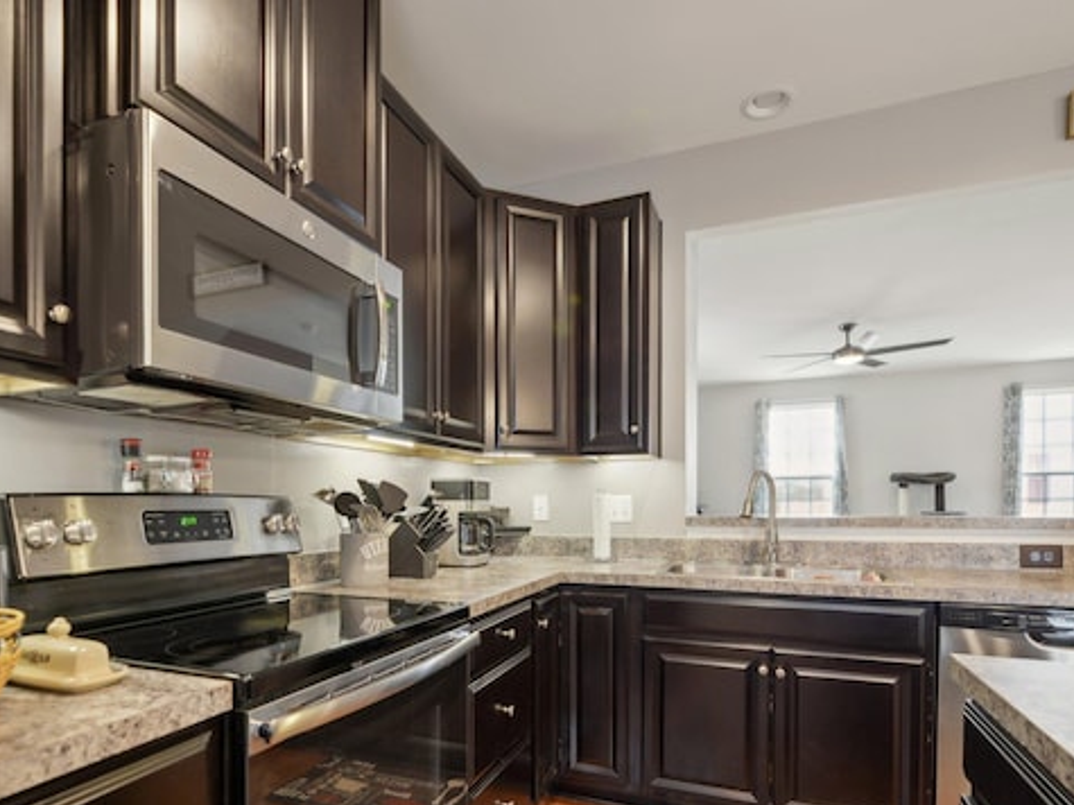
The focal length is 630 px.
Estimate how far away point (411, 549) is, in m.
2.002
